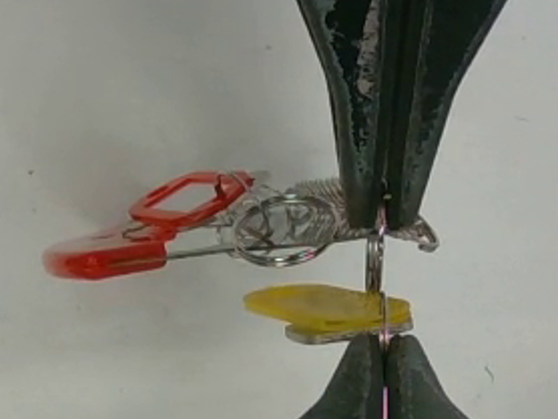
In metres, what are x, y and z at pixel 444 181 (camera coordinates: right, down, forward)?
(0.073, -0.012, 0.342)

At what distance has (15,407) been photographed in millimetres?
262

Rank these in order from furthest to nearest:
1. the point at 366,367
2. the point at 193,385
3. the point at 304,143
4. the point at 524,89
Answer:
the point at 524,89
the point at 304,143
the point at 193,385
the point at 366,367

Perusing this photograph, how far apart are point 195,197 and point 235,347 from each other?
0.058m

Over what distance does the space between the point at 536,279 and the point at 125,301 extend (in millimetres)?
198

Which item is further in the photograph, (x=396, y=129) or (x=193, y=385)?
(x=193, y=385)

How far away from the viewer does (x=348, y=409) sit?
3.97 inches

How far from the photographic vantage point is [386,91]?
122 millimetres

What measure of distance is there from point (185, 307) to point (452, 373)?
0.129m

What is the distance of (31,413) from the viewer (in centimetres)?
26.4

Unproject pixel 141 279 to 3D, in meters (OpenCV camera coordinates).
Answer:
(-0.047, 0.025, 0.281)

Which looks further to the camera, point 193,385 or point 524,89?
point 524,89

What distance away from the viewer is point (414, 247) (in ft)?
1.096

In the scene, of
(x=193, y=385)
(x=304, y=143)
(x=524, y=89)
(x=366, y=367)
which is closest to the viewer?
(x=366, y=367)

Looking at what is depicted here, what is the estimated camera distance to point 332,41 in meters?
0.113

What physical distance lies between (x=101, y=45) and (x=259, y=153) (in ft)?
0.218

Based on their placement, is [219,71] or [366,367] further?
[219,71]

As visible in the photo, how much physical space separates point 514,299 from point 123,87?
20.0 cm

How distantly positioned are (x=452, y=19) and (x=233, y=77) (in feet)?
0.637

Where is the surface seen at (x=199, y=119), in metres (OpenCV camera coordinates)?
(-0.027, -0.032, 0.291)

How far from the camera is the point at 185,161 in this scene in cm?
28.9

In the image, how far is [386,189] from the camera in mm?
140

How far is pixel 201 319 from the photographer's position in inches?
11.43
